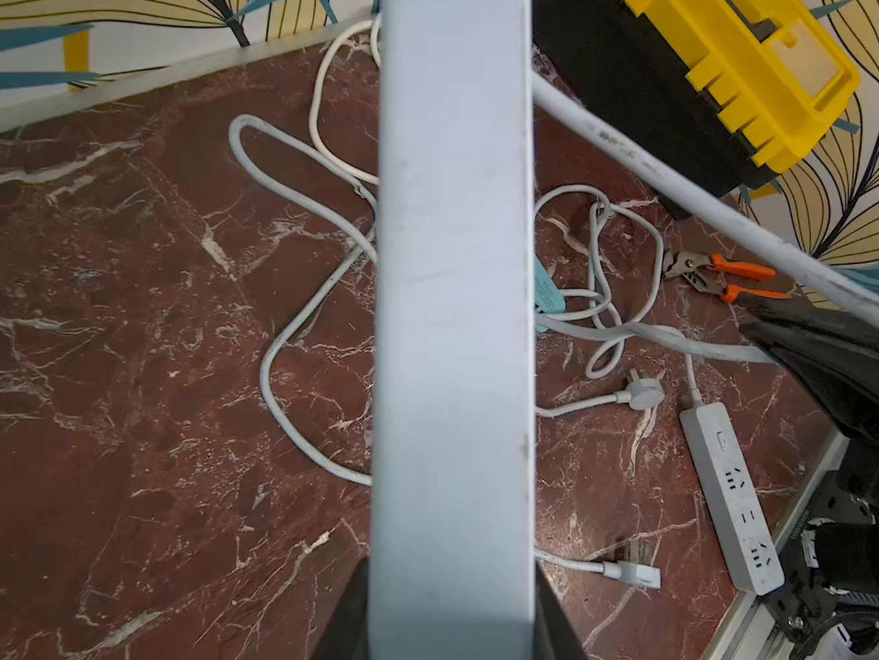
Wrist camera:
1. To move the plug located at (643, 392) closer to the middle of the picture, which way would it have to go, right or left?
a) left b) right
a) left
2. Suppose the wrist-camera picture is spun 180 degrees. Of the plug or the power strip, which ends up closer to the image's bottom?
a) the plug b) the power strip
a) the plug
